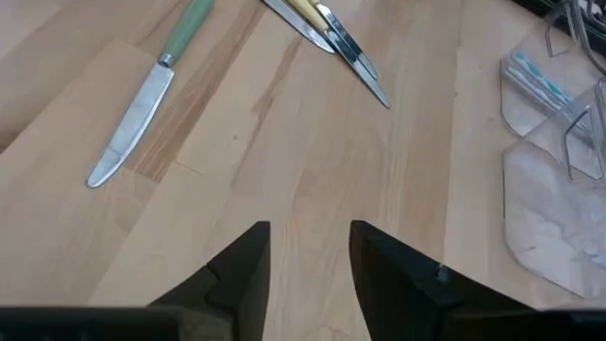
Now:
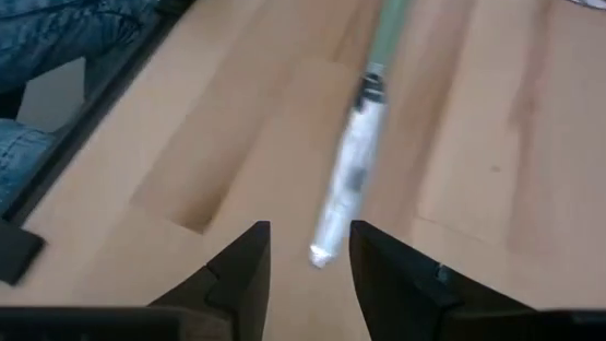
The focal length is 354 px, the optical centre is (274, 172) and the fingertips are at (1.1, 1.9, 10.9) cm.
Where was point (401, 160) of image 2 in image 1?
[172, 123]
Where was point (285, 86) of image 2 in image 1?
[92, 58]
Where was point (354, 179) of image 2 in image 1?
[133, 132]
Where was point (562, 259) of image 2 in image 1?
[262, 195]
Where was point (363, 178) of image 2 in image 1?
[140, 132]
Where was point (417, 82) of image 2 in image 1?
[196, 75]
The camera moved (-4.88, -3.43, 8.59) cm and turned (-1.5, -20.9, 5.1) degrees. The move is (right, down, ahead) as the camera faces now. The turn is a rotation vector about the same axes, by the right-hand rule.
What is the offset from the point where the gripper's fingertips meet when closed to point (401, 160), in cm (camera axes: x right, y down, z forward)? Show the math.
In image 1: (172, 123)
Lens distortion: small
With the camera's turn undone = (172, 123) rotated by (1.5, 20.9, -5.1) degrees = (299, 119)
Shift in x = 299 − 401 = -102 px
Pixels from centre = 299 − 274 = 25 px
Depth = (focal length × move right − pixels from centre × move ahead) / shift = (354 × (-4.88) − 25 × 8.59) / (-102) = (-1727.52 − 214.75) / (-102) = -1942.27 / (-102) = 19.0 cm
Right of the camera = (x − centre x) × depth / focal length = (401 − 274) × 19.0 / 354 = 6.8 cm
Down from the camera = (y − centre y) × depth / focal length = (160 − 172) × 19.0 / 354 = -0.6 cm
From the fingertips = (right, down, depth) − fingertips = (6.8, -0.6, 19.0) − (1.1, 1.9, 10.9) = (5.7, -2.5, 8.1) cm
Would closing now pinch that exact spot? no
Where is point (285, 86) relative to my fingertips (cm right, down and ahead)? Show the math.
In image 1: (92, 58)
Lens distortion: small
With the camera's turn undone = (92, 58) rotated by (1.5, 20.9, -5.1) degrees = (225, 70)
Shift in x = 225 − 285 = -60 px
Pixels from centre = 225 − 274 = -49 px
Depth = (focal length × move right − pixels from centre × move ahead) / shift = (354 × (-4.88) − (-49) × 8.59) / (-60) = (-1727.52 − (-420.91)) / (-60) = -1306.61 / (-60) = 21.8 cm
Right of the camera = (x − centre x) × depth / focal length = (285 − 274) × 21.8 / 354 = 0.7 cm
Down from the camera = (y − centre y) × depth / focal length = (86 − 172) × 21.8 / 354 = -5.3 cm
From the fingertips = (right, down, depth) − fingertips = (0.7, -5.3, 21.8) − (1.1, 1.9, 10.9) = (-0.4, -7.2, 10.9) cm
Would closing now pinch that exact spot? no
